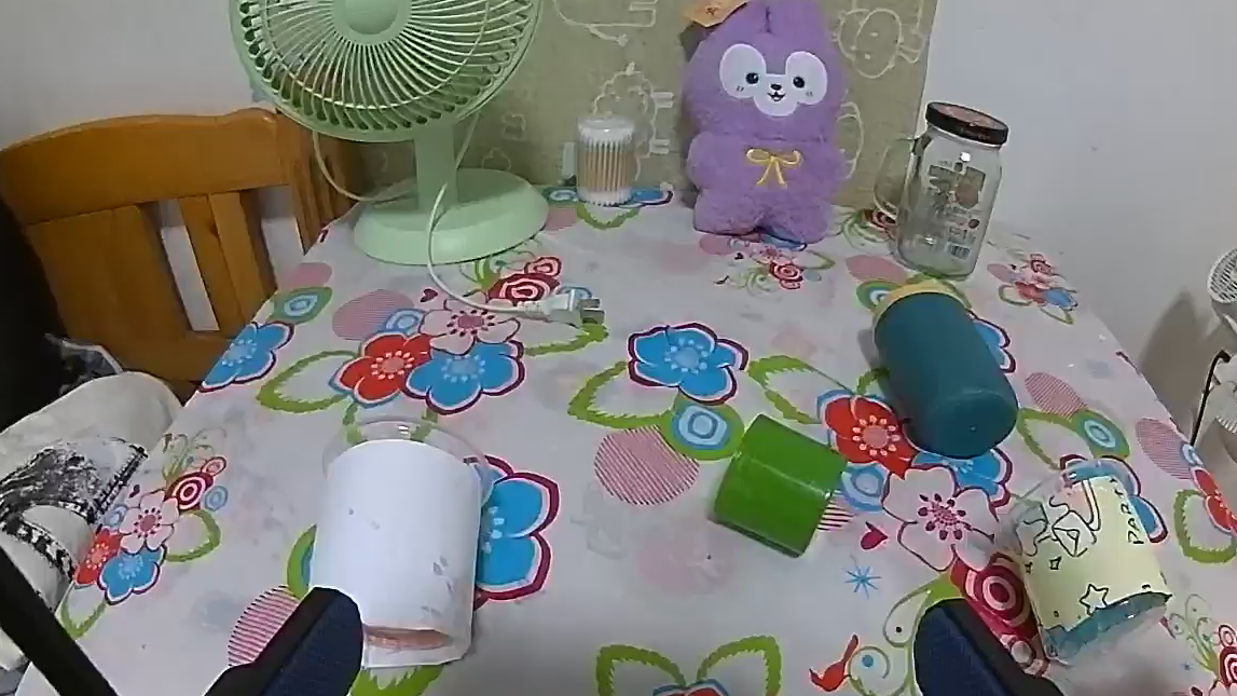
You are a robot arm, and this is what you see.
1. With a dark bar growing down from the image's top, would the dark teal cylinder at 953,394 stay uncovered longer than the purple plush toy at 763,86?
Yes.
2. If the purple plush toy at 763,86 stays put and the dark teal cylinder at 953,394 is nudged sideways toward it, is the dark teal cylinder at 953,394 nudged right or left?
Left.
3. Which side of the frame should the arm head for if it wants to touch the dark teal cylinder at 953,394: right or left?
Right.
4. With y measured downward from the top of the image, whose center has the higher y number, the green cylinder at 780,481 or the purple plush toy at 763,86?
The green cylinder.
